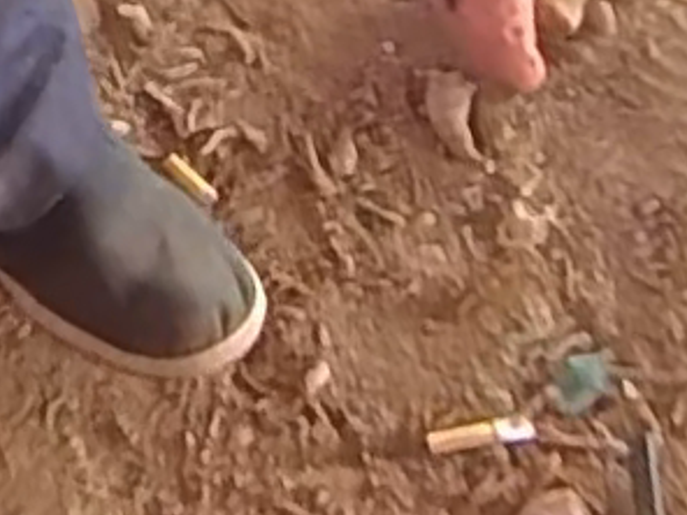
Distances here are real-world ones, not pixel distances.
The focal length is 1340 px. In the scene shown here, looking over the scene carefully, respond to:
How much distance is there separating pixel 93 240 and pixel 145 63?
0.172 metres

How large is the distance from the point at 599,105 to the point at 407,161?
4.31 inches

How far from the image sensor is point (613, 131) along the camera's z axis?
727 mm

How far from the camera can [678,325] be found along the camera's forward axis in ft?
2.236

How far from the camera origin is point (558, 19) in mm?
754

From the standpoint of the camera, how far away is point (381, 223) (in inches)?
27.47

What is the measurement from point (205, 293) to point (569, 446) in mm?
188

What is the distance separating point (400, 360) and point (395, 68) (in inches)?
6.77

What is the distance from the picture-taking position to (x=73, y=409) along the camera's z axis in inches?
25.20

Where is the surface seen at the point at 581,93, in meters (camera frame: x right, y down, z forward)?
(0.129, -0.089, 0.736)

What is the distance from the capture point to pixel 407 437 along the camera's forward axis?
64.9cm

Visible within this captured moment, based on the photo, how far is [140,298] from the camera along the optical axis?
0.585 metres

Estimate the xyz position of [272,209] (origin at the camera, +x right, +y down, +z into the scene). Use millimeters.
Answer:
(-37, -25, 700)

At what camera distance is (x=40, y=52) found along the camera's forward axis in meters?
0.599

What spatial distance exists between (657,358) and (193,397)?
0.227 metres

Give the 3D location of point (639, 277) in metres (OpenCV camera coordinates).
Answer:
(0.148, 0.009, 0.693)

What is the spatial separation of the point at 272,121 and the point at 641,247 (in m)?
0.202

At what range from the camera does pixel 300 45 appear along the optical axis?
29.54 inches
